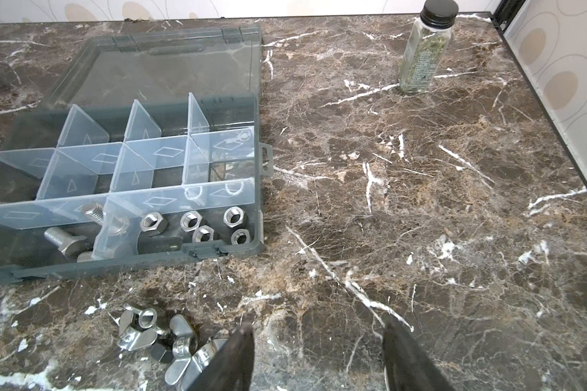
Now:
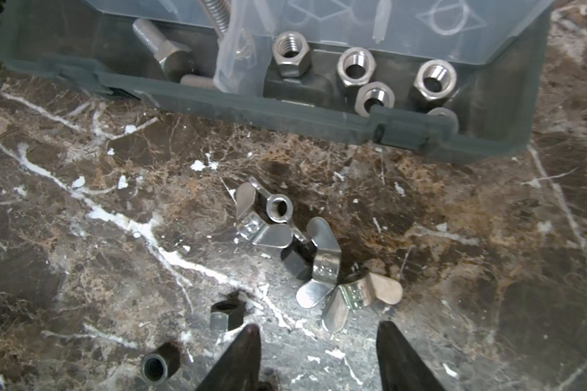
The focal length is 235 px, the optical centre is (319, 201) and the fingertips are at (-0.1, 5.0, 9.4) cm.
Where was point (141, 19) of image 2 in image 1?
[51, 227]
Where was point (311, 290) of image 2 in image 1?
[175, 369]
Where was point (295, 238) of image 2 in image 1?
[157, 334]
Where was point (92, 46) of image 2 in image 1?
[9, 252]
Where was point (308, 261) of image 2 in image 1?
[168, 347]
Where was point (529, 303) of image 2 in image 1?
[316, 321]
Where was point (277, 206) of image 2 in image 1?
[146, 317]
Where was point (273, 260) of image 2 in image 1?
[150, 360]
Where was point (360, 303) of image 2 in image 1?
[206, 362]
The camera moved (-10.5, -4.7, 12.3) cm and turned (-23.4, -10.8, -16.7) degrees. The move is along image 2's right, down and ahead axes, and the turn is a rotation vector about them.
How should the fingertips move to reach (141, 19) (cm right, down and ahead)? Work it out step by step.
In image 1: (51, 227)
Lens distortion: small, but non-square pixels can throw off triangulation
Estimated depth ≈ 16.6 cm
Right of the camera ≈ -12.7 cm
Down from the camera ≈ -12.2 cm
From the fingertips = (right, down, depth) − fingertips = (-12.7, -12.2, 16.6) − (-0.1, 5.0, 9.4) = (-12.6, -17.2, 7.2) cm
Is that point where the fingertips would close? no
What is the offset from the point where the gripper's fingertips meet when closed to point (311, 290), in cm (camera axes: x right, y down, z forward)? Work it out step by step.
In image 1: (175, 369)
Lens distortion: small
With the camera's turn undone = (175, 369) rotated by (23.4, 10.8, 16.7) degrees = (225, 214)
Disparity in x = 225 − 311 = -86 px
Pixels from centre = 225 − 319 = -94 px
Depth = (focal length × move right − pixels from centre × move ahead) / disparity = (235 × (-10.5) − (-94) × 12.3) / (-86) = (-2467.5 − (-1156.2)) / (-86) = -1311.3 / (-86) = 15.2 cm
Right of the camera ≈ -0.5 cm
Down from the camera ≈ 5.4 cm
From the fingertips = (right, down, depth) − fingertips = (-0.5, 5.4, 15.2) − (-0.1, 5.0, 9.4) = (-0.4, 0.4, 5.8) cm
Is that point where the fingertips would close? no
